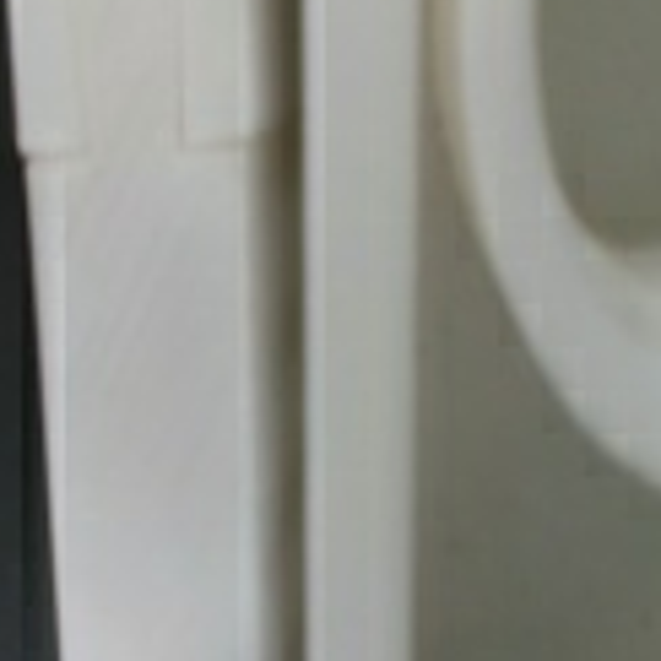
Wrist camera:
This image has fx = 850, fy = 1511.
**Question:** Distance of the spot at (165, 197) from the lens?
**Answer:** Approx. 8.1 centimeters

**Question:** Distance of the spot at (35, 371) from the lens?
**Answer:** Approx. 11.1 centimeters

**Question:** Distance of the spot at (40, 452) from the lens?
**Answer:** Approx. 11.2 centimeters

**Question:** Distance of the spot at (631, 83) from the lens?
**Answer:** Approx. 7.2 centimeters

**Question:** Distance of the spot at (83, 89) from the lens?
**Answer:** Approx. 7.9 centimeters

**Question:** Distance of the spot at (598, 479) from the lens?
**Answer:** Approx. 7.7 centimeters

